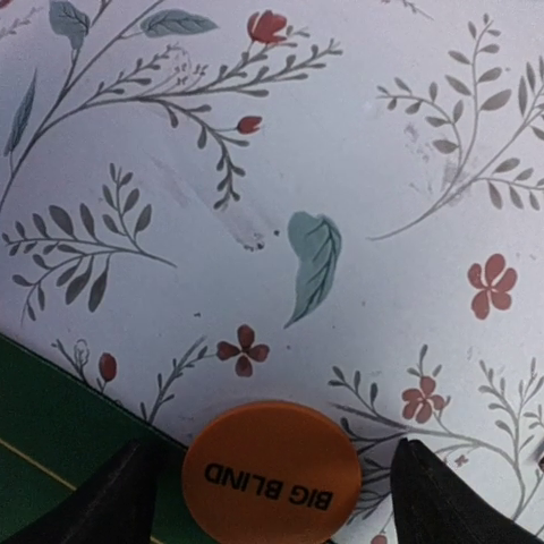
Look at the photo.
Prompt: The gripper should point straight at the button at x=271, y=482. How far must it move in each in-plane direction?
Response: 1 millimetre to the left, then 3 millimetres down.

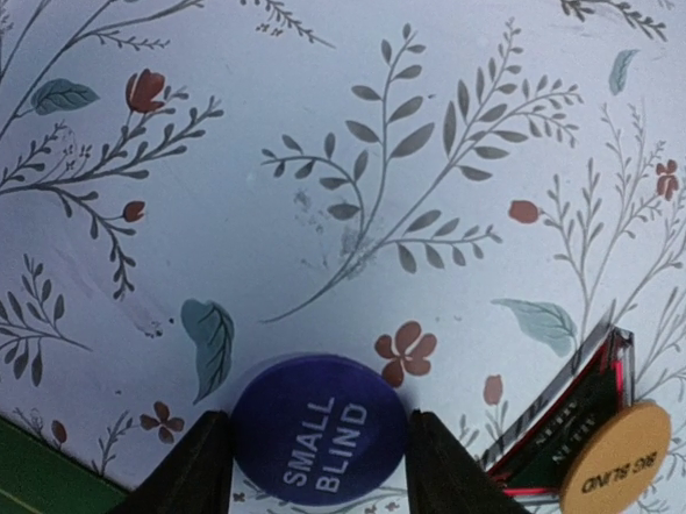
Prompt: The gripper should point straight at the black-and-red triangular marker at x=552, y=427. How far must it move in each in-plane direction?
A) 70 millimetres to the left, then 7 millimetres down
B) 70 millimetres to the right, then 7 millimetres down
Response: B)

